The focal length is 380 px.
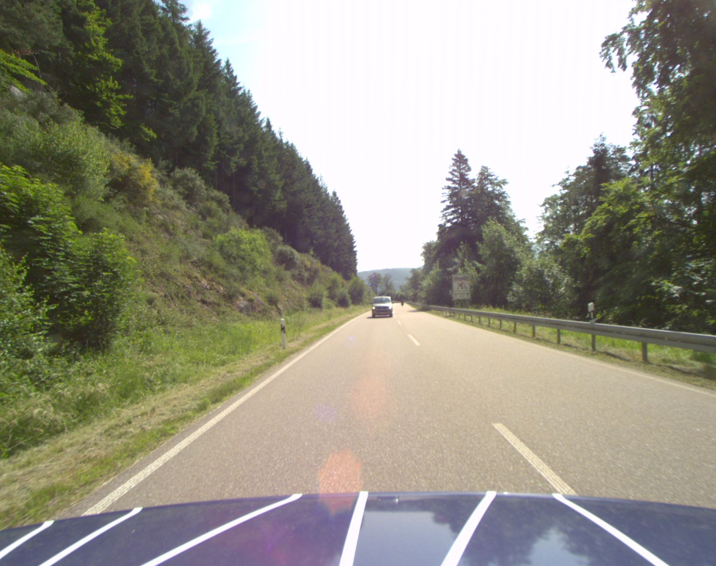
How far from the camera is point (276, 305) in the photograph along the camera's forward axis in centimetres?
2856

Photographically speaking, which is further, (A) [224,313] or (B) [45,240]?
(A) [224,313]

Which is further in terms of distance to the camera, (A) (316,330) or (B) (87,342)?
(A) (316,330)

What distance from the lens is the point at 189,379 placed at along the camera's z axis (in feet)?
29.1

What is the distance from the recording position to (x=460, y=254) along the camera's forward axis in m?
55.6

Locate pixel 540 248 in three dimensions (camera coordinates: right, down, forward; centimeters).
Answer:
(3307, -616, 6790)

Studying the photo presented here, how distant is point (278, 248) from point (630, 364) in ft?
168

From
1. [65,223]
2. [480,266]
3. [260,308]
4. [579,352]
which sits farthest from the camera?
[480,266]

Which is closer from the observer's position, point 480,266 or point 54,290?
point 54,290

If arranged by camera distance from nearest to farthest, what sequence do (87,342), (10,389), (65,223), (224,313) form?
1. (10,389)
2. (65,223)
3. (87,342)
4. (224,313)

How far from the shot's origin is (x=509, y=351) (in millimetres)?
11183

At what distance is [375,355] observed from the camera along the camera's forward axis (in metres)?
11.3

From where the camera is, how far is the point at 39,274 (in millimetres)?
7936

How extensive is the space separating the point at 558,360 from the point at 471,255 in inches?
1771

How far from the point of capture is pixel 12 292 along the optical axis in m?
6.40

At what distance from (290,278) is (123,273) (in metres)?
30.2

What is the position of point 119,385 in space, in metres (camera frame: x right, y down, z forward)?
(-4.77, 2.06, 7.55)

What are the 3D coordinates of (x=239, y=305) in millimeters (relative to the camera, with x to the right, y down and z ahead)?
(-7135, 1431, 22824)

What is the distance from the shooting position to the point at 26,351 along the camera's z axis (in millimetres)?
6276

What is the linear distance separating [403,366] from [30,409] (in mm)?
7139

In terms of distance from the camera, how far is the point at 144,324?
11.7 metres

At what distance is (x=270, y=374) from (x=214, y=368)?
2.58 metres

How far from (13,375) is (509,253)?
143ft
